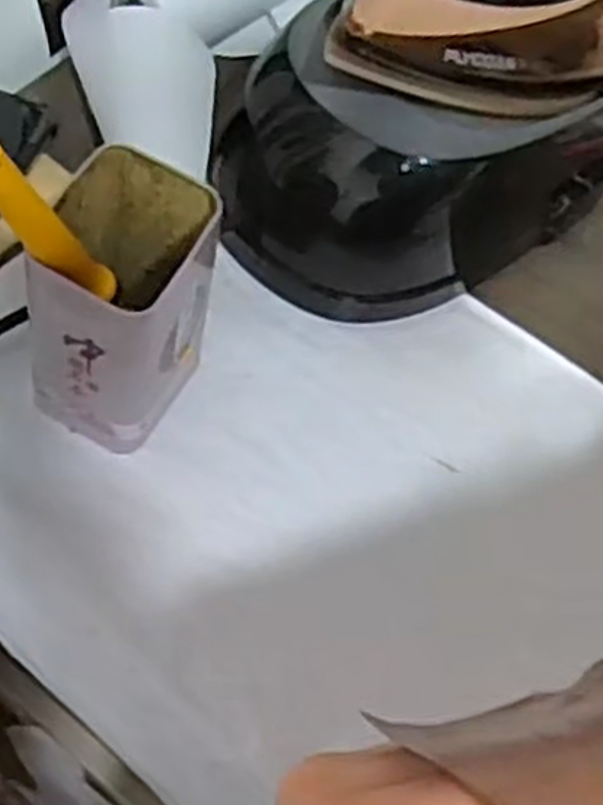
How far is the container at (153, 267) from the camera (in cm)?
46.1
